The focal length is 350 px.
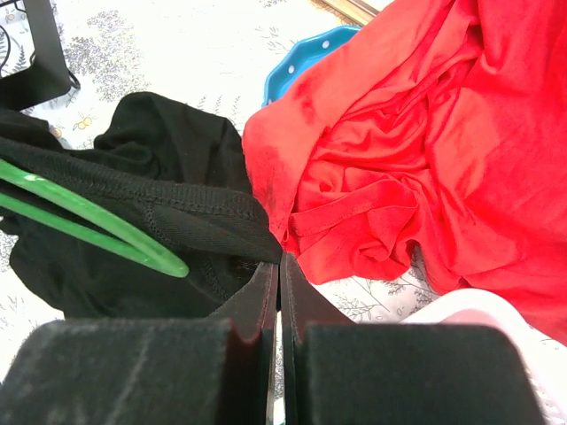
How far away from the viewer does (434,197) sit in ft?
1.027

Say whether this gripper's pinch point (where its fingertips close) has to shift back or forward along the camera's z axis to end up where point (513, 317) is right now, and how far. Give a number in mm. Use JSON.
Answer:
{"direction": "forward", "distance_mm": 86}

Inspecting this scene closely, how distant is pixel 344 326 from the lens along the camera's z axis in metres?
0.034

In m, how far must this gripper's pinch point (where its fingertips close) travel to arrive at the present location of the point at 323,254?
0.155

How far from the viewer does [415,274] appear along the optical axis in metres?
0.344

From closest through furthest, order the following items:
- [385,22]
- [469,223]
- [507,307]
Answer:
1. [507,307]
2. [469,223]
3. [385,22]

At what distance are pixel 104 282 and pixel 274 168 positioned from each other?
18.1cm

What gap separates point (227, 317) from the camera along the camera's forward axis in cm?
8.0

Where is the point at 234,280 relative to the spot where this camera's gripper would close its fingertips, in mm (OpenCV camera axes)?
(-21, 10, 11)

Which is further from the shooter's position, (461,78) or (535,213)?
(461,78)

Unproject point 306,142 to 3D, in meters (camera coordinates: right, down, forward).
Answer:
(0.019, -0.062, 0.296)

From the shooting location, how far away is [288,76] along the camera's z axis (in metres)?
0.363

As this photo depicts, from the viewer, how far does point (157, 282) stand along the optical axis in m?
0.307

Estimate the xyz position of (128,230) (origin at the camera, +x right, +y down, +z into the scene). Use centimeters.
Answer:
(-6.6, 0.6, 14.6)

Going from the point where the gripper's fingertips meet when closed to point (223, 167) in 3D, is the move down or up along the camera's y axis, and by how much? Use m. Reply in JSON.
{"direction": "up", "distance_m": 0.066}

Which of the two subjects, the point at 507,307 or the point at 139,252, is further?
the point at 507,307

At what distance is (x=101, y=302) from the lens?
0.313m

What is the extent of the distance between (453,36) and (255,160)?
0.674 ft

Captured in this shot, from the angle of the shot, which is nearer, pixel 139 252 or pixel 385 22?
pixel 139 252

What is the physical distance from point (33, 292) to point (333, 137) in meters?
0.326

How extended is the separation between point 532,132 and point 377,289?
7.53 inches

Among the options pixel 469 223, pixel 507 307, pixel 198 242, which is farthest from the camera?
pixel 469 223

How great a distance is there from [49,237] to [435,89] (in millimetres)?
390

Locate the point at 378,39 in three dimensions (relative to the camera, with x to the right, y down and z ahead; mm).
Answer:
(91, -170, 331)

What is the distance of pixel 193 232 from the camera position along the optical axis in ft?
0.488

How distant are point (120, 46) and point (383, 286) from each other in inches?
15.27

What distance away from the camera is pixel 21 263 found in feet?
1.103
